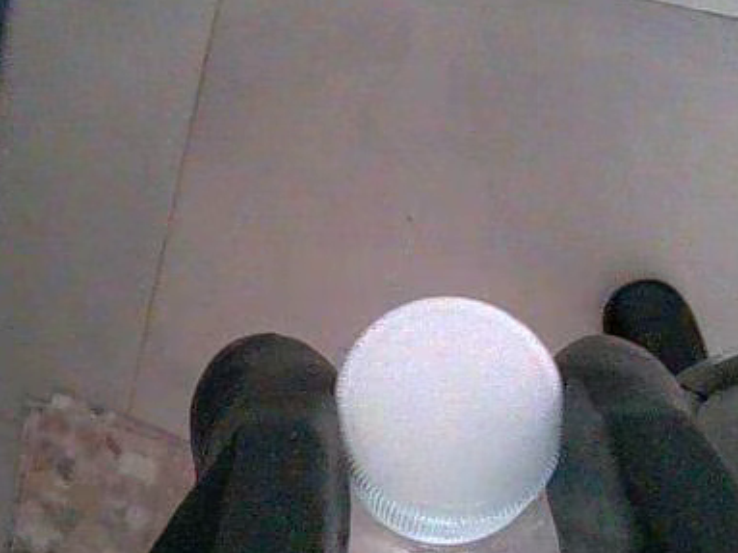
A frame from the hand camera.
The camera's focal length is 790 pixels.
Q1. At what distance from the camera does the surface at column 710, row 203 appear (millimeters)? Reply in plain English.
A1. The surface at column 710, row 203 sits 593 millimeters from the camera.

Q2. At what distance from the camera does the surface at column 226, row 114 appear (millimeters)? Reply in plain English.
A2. The surface at column 226, row 114 sits 681 millimeters from the camera.

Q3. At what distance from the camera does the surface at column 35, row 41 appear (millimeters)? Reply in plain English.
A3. The surface at column 35, row 41 sits 718 millimeters from the camera.

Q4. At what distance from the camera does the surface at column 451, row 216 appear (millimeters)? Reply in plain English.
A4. The surface at column 451, row 216 sits 637 millimeters from the camera.

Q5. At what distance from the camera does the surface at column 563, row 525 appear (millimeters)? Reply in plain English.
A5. The surface at column 563, row 525 sits 91 millimeters from the camera.

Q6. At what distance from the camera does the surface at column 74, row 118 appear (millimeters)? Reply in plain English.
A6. The surface at column 74, row 118 sits 713 millimeters from the camera.

